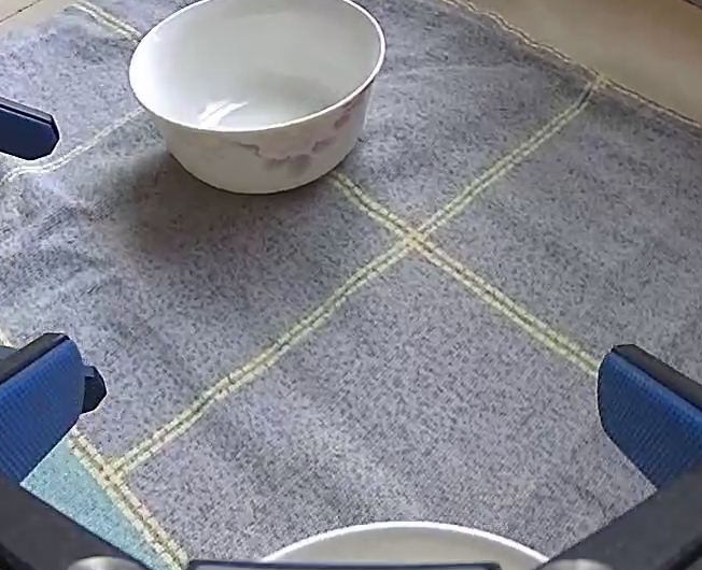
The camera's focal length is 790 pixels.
Camera distance of the point at (489,259)? 326 mm
Would you say the point at (595,90) is behind the point at (421,385), depth-wise, from the camera's view? yes
Guess how far the point at (177,67) is from the lens. 349 mm
Which one is more distant from the lens: the point at (683,455) or the point at (232,90)? the point at (232,90)
